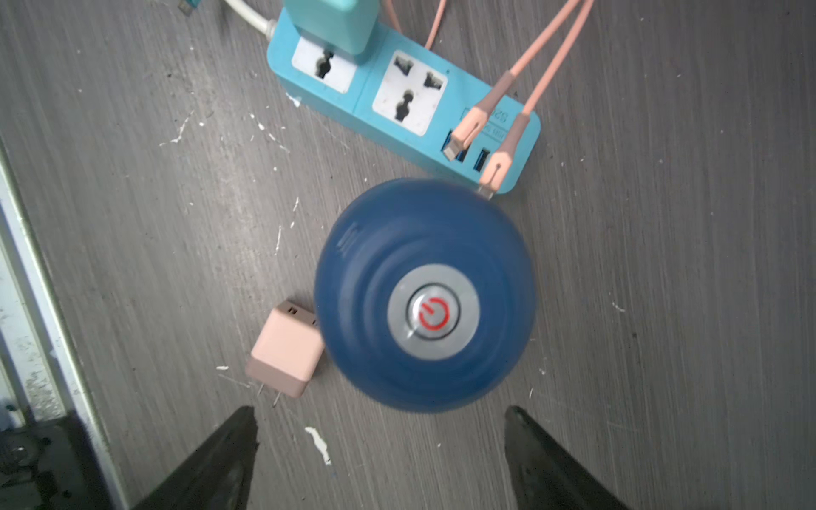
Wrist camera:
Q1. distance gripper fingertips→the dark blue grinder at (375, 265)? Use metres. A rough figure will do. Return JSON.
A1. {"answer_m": 0.05}

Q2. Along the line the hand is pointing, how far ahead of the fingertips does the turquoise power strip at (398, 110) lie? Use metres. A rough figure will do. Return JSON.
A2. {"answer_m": 0.12}

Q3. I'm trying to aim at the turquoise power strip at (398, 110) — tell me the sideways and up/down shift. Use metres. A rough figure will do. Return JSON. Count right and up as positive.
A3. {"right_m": 0.00, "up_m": 0.08}

